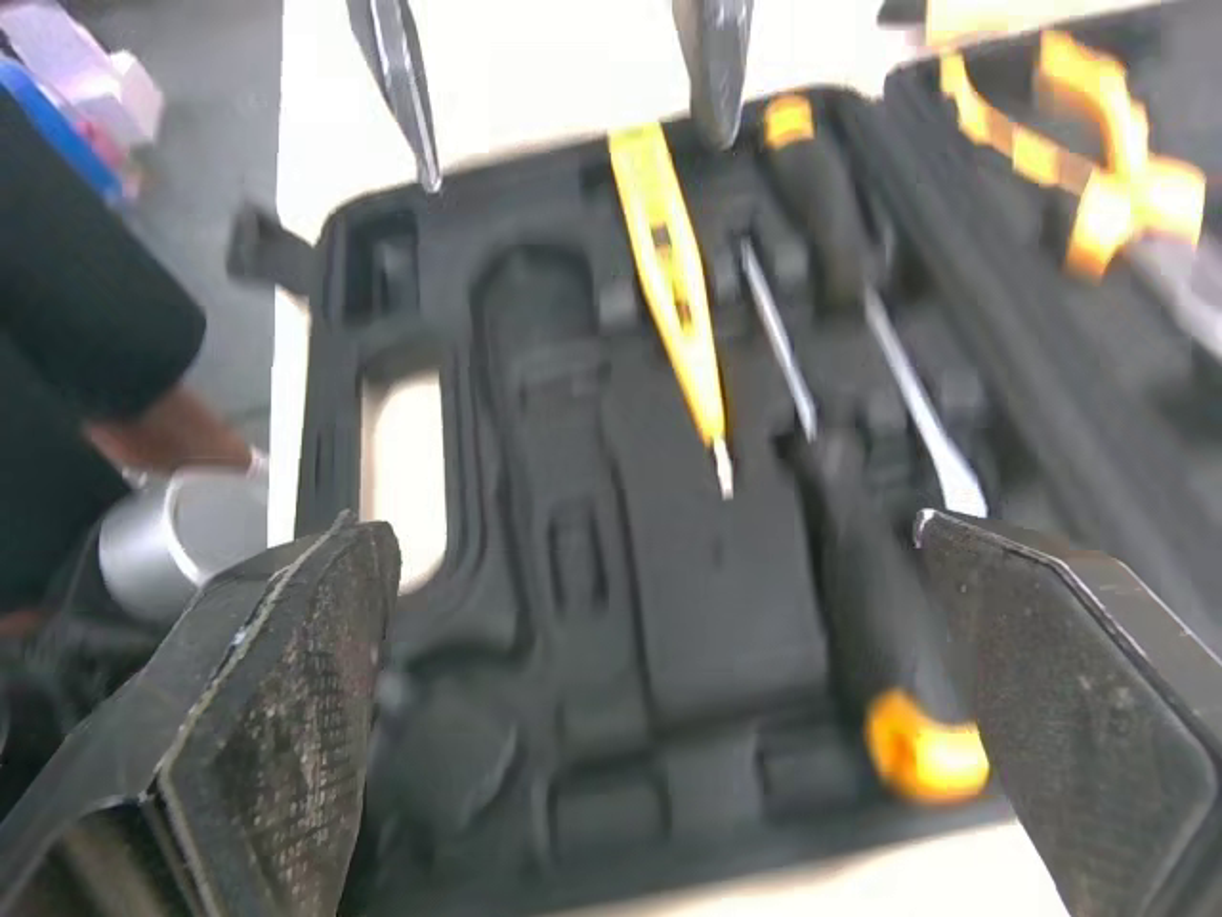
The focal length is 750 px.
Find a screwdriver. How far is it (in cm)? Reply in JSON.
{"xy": [669, 266], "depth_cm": 22.7}
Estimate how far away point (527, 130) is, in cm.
30.9
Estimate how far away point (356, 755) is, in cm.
7.8
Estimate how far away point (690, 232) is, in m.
0.235
